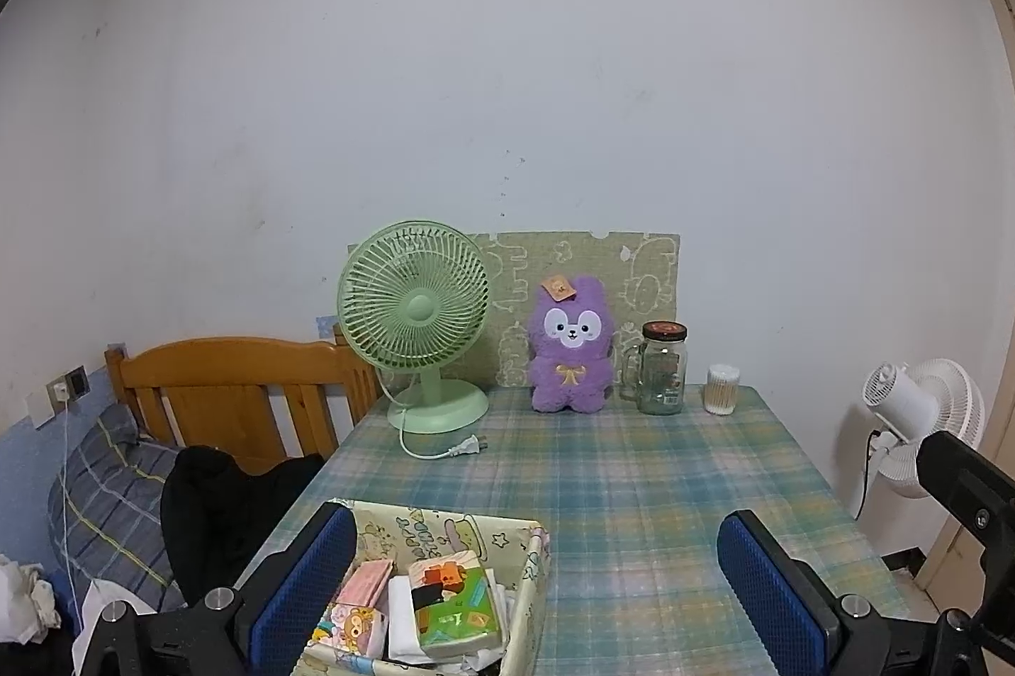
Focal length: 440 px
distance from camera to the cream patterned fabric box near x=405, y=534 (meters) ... 0.35
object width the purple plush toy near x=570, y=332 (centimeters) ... 13
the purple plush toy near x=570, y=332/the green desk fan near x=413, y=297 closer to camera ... green desk fan
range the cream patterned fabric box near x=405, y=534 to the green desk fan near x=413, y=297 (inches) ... 12
